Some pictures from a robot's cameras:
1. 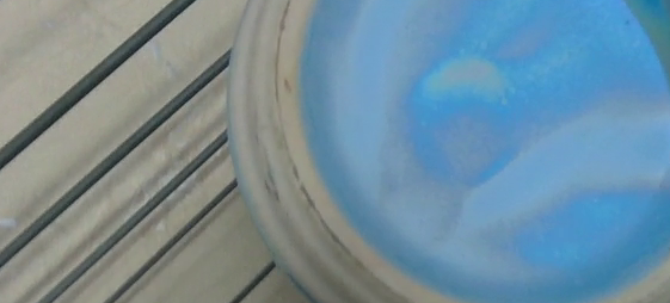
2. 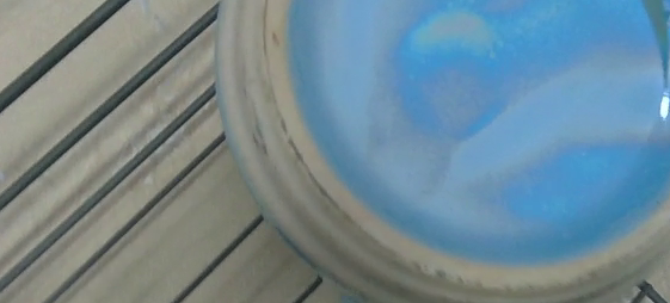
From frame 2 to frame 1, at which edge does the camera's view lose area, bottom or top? bottom
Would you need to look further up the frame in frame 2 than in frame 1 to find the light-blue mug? yes
